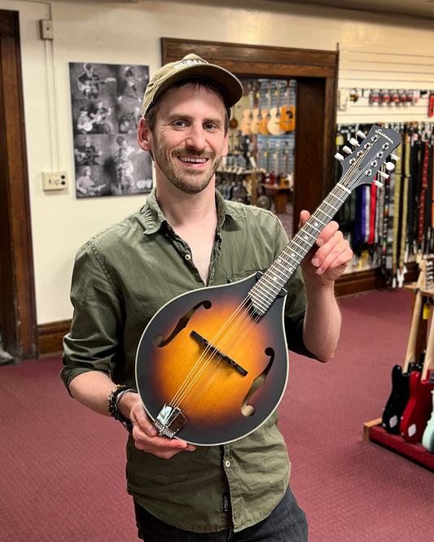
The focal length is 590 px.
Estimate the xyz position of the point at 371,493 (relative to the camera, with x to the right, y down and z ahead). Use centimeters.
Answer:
(72, 103, 276)

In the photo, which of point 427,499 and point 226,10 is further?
point 226,10

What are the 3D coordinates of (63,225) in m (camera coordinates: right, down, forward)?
(-1.13, -0.33, 4.36)

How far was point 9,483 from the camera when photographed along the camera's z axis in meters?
2.82

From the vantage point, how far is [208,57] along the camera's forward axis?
4.78 metres

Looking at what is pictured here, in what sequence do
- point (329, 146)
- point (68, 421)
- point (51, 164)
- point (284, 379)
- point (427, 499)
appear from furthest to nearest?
point (329, 146)
point (51, 164)
point (68, 421)
point (427, 499)
point (284, 379)

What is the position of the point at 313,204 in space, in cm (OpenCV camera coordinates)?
(96, -66, 590)

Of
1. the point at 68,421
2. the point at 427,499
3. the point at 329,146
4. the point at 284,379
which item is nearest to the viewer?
the point at 284,379

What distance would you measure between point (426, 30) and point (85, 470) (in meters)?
5.63

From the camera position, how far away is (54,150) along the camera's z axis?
4.23 meters

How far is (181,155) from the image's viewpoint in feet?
3.88

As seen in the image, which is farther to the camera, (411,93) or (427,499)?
(411,93)

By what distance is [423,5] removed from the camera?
17.9 feet

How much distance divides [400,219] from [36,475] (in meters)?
4.57

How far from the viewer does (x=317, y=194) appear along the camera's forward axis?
5.82 metres

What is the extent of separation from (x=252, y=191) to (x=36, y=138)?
4.24 metres

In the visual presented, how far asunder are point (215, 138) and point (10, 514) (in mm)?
2127

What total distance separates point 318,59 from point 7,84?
9.27ft

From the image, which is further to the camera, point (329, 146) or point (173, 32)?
point (329, 146)

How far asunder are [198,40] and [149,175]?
1137mm

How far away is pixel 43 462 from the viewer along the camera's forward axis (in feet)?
9.88

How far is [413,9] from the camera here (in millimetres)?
5680

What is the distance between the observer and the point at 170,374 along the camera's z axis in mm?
1134
